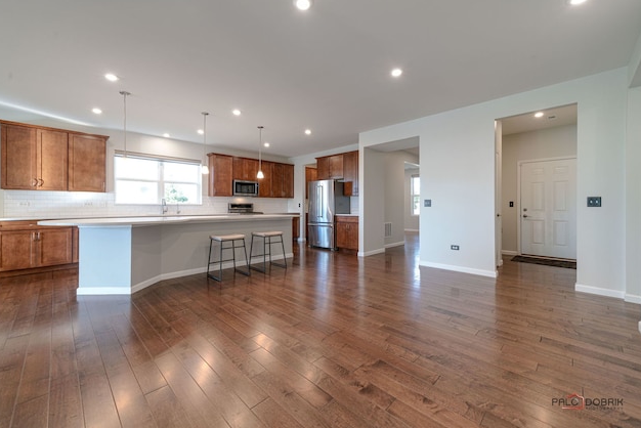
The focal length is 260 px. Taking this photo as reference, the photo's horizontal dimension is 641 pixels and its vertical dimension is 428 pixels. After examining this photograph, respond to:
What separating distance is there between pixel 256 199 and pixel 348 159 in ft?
10.2

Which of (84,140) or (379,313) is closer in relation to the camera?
(379,313)

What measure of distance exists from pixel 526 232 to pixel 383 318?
5.01 m

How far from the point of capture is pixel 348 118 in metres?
4.78

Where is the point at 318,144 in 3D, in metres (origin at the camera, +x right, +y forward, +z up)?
(-0.04, 6.90, 1.82)

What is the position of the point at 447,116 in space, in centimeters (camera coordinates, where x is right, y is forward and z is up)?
(217, 445, 166)

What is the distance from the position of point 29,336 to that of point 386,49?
4175 mm

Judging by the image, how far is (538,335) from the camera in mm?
2218

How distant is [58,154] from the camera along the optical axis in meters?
4.73

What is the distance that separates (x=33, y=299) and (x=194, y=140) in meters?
4.31

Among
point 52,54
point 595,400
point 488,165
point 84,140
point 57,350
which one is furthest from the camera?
point 84,140

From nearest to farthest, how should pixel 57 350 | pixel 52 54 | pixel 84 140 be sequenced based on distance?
1. pixel 57 350
2. pixel 52 54
3. pixel 84 140

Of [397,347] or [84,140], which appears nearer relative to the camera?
[397,347]

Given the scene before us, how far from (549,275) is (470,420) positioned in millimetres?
3865

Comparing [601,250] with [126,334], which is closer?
[126,334]

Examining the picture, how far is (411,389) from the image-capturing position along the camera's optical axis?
5.20ft

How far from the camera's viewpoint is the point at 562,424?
133 centimetres

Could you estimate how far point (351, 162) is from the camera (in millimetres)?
6454

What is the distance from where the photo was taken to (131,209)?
5729 millimetres

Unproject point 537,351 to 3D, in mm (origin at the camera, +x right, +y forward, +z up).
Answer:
(1630, 1976, -1035)

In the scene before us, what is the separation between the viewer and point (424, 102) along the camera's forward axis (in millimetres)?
4073

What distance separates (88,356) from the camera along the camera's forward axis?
6.42 feet

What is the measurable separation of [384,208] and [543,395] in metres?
5.34
